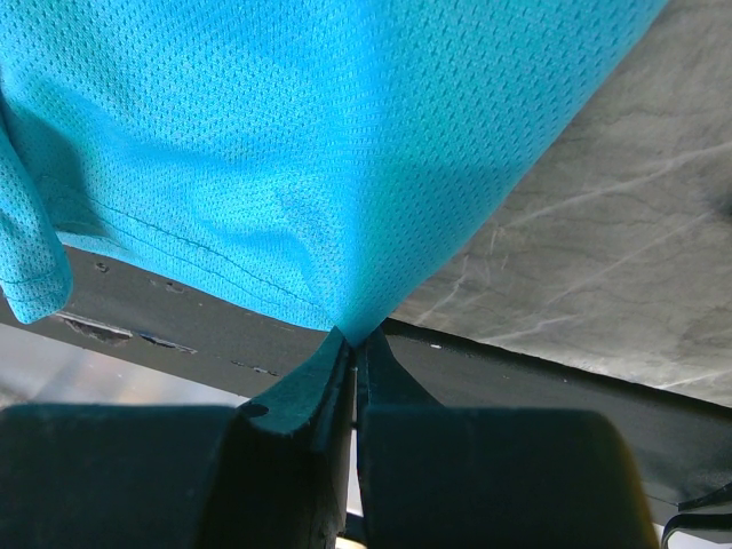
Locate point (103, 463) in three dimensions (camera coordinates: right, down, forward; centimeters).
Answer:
(-1.9, 1.4, 3.1)

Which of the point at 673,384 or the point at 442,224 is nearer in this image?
the point at 442,224

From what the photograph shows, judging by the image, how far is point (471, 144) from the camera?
7.8 cm

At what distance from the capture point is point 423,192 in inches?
3.40

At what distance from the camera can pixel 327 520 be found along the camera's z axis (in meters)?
0.074

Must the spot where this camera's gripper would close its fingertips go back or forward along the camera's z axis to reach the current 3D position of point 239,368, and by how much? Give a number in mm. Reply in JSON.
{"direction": "forward", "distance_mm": 65}

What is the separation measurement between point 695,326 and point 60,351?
350 millimetres

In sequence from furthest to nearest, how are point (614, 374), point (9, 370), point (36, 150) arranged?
1. point (9, 370)
2. point (614, 374)
3. point (36, 150)

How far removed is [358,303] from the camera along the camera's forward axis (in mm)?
114

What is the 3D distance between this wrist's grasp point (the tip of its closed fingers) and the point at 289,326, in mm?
33

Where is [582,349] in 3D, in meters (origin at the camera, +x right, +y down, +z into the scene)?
(0.059, 0.022, 0.128)

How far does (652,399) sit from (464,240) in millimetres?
91

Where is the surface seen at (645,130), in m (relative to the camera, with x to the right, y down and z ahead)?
(0.044, -0.023, 0.072)

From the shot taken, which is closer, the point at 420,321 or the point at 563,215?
the point at 563,215

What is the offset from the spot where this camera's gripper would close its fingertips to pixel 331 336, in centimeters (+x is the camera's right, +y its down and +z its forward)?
(-0.7, -0.1, -2.4)

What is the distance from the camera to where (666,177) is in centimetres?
7.8

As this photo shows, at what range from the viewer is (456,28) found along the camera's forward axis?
6.5 cm

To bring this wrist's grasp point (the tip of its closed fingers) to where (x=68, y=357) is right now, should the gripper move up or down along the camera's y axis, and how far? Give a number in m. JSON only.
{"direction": "down", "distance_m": 0.040}

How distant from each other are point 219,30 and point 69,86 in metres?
0.039

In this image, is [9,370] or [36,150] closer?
[36,150]

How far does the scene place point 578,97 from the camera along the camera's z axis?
0.227ft

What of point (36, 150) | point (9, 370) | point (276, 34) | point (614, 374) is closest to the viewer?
point (276, 34)

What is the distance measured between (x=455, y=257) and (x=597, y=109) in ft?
0.160

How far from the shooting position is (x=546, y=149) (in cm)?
7.9

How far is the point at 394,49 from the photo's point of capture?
0.223 feet

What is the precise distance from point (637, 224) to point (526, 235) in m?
0.021

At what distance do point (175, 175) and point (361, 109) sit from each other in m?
0.056
